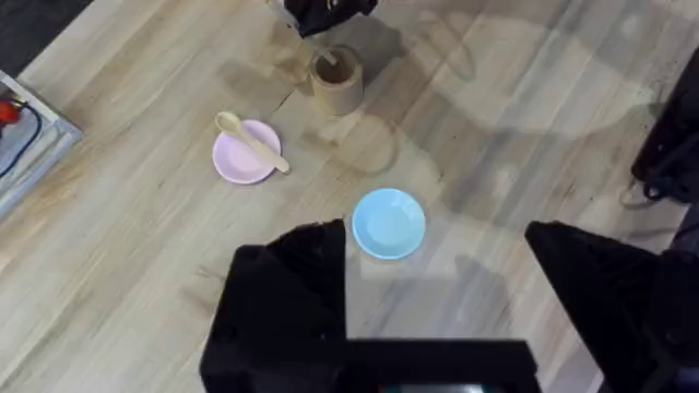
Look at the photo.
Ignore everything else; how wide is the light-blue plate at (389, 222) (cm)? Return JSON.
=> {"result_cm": 7.9}
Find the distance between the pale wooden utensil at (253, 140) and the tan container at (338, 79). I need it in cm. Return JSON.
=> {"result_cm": 12.3}
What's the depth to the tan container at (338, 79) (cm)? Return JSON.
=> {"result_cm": 47.2}
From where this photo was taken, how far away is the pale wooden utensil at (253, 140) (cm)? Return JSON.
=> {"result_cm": 45.9}
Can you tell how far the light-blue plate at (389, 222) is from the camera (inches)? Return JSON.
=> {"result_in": 17.2}
